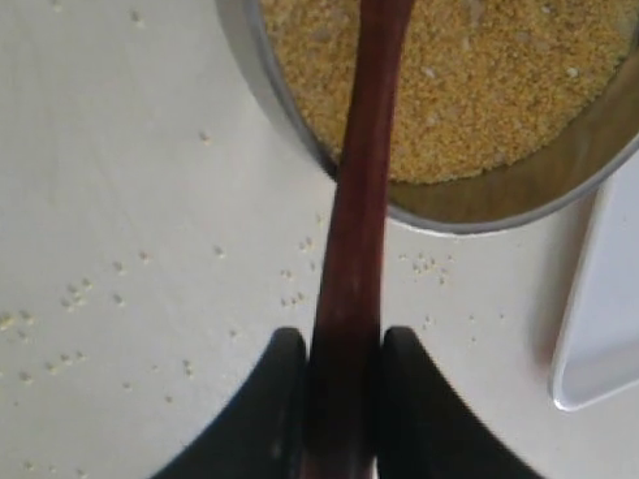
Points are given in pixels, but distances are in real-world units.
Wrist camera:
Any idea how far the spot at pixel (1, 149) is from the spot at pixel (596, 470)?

15.1 in

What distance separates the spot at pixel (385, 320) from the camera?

9.6 in

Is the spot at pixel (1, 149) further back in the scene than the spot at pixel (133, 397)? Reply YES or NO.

NO

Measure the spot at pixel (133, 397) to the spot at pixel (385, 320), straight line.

3.7 in

